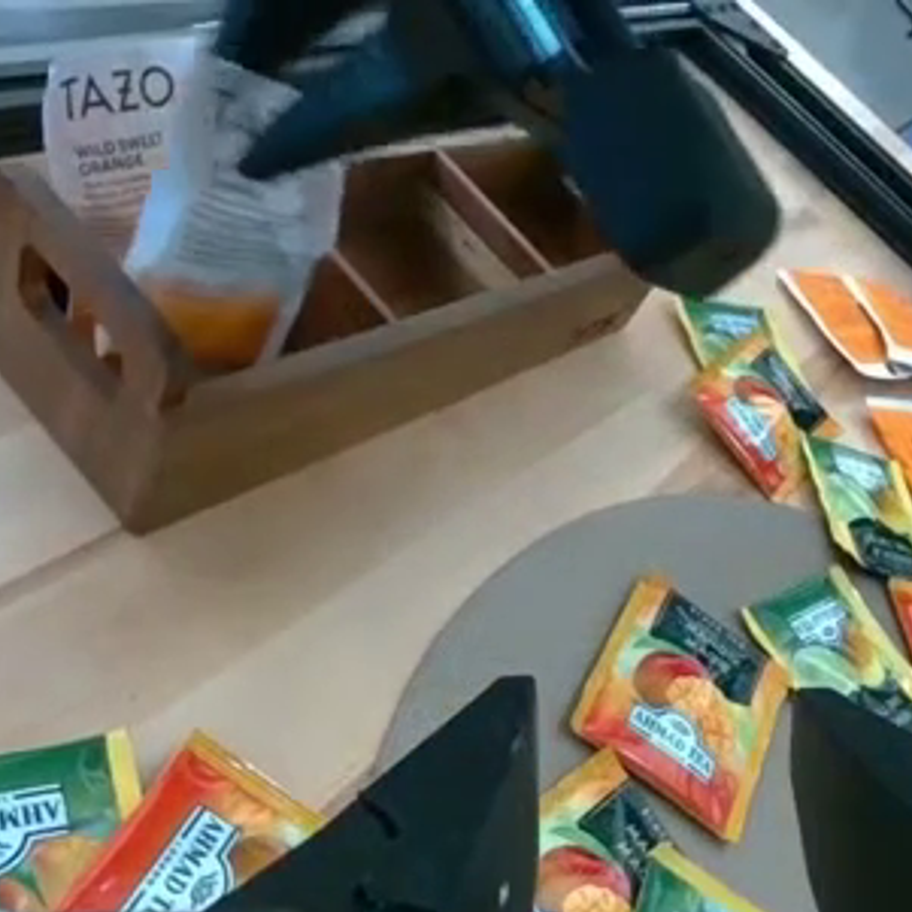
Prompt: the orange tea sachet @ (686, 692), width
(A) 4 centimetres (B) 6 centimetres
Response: B

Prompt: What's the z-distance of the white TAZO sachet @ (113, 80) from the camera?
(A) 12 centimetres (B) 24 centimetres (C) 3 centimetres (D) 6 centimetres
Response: B

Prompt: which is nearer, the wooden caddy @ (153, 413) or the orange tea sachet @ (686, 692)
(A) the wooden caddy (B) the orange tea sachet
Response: A

